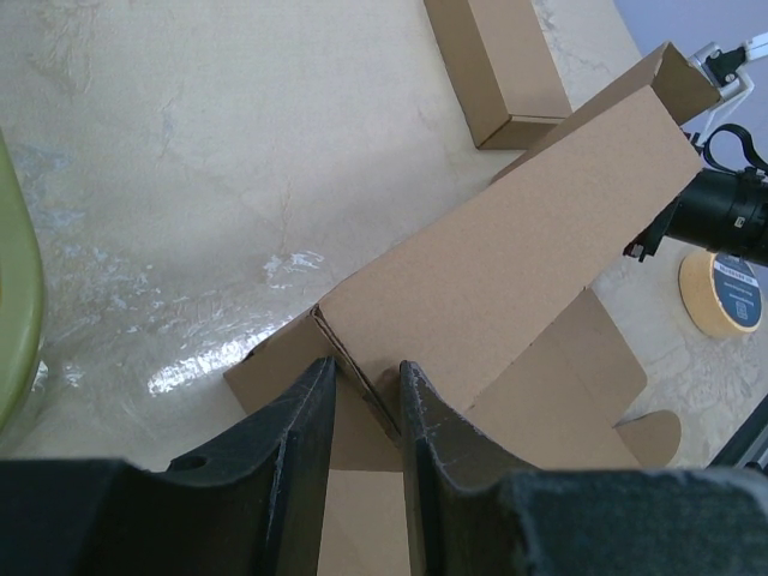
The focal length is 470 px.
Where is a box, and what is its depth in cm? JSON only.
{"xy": [499, 65], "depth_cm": 42.7}
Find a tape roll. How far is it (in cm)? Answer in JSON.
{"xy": [718, 282], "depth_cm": 52.8}
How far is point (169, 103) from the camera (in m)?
0.326
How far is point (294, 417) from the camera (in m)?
0.095
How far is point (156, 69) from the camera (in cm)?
32.8
